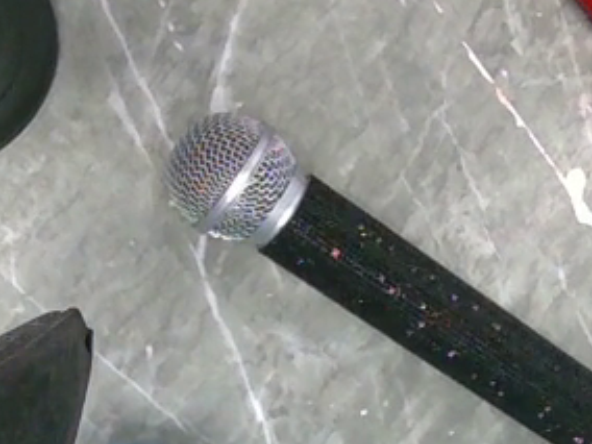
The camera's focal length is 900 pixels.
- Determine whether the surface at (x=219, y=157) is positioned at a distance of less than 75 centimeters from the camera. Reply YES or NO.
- YES
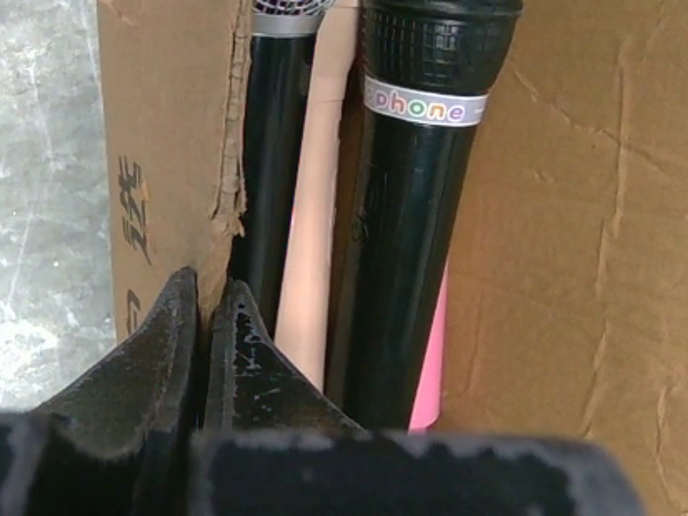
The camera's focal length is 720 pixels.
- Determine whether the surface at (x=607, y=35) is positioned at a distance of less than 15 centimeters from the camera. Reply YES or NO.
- NO
